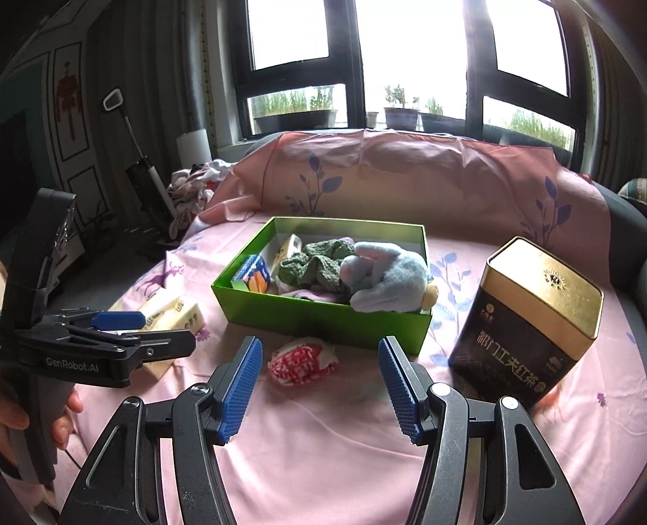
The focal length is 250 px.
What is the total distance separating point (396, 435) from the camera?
0.655ft

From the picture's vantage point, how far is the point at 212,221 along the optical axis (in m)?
0.608

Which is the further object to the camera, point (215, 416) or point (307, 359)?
point (307, 359)

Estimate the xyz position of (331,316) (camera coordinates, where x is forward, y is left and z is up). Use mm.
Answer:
(269, -12, -43)

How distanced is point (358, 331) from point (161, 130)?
1601mm

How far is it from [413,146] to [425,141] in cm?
4.2

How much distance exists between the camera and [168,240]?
126.1 cm

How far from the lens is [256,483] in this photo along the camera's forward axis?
0.542ft

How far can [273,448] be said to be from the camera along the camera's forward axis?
7.78 inches

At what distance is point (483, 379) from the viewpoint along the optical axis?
208 mm

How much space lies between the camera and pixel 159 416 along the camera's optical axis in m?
0.062

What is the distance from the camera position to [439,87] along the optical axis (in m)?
0.845

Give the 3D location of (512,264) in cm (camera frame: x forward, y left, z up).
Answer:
(17.0, -16.7, 1.1)

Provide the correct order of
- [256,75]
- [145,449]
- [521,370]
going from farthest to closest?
1. [256,75]
2. [521,370]
3. [145,449]

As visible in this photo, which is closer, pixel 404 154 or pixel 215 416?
pixel 215 416

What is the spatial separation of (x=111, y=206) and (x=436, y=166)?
2481mm

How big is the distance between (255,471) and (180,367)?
0.173 m

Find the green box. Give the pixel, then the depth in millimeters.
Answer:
(324, 319), 277 millimeters
